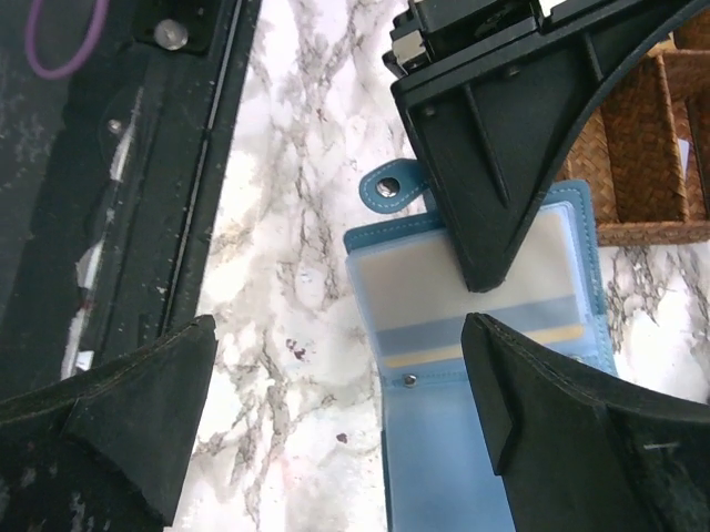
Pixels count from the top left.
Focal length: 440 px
Sideways adjustment for the brown woven basket located at [625, 154]? Report lengths in centimetres.
25.8 right
How far away from the viewer does the brown woven basket located at [625, 154] sit? Report lengths in centimetres. Just the number.
40.4
How much further along its pointing direction must the tool tip go to reach the level of the card holder located at [415, 302]? Report lengths in centimetres. Just the number.
3.0
The gripper needs to line up with the card holder located at [415, 302]; what side-to-side move does that take? Report lengths in centimetres.
3.1 right
